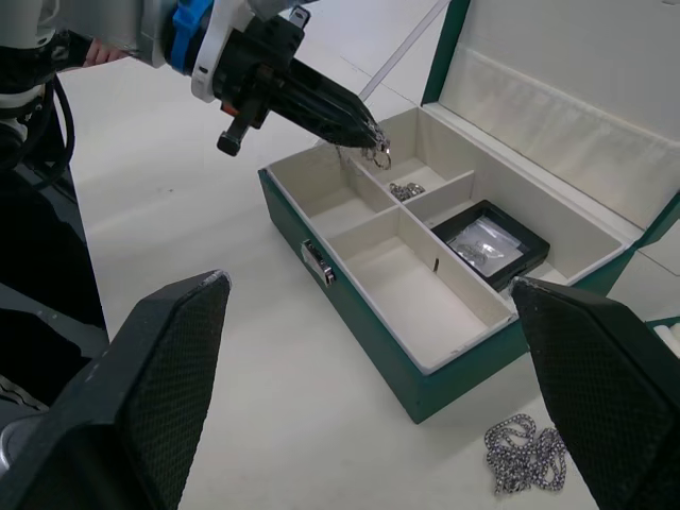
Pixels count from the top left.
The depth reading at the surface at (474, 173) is 360 mm.
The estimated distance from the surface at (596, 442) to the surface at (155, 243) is 378 mm.
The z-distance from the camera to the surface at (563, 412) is 82 mm.
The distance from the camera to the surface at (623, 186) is 275 mm.
